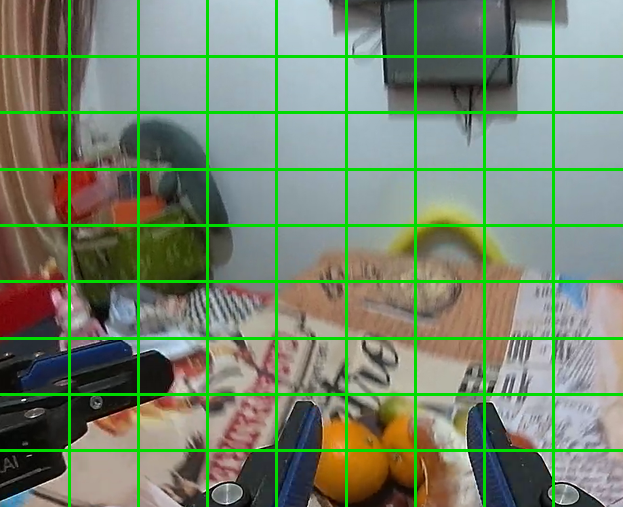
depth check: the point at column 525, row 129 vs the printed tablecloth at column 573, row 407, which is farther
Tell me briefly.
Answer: The point at column 525, row 129.
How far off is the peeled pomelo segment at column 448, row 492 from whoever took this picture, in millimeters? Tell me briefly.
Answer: It's about 237 mm away.
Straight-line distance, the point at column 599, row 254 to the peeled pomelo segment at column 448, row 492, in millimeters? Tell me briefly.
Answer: 1234 mm or so.
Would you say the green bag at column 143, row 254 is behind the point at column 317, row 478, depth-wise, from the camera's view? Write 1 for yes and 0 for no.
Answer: 1
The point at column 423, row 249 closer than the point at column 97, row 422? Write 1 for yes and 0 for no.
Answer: 0
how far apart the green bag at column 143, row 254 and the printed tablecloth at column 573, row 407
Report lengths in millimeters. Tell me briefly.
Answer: approx 1445 mm
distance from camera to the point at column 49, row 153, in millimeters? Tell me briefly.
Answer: About 1631 mm from the camera.
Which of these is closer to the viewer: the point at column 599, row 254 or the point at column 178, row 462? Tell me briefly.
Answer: the point at column 178, row 462
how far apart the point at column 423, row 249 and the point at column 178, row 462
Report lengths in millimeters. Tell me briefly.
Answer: It's about 1157 mm.
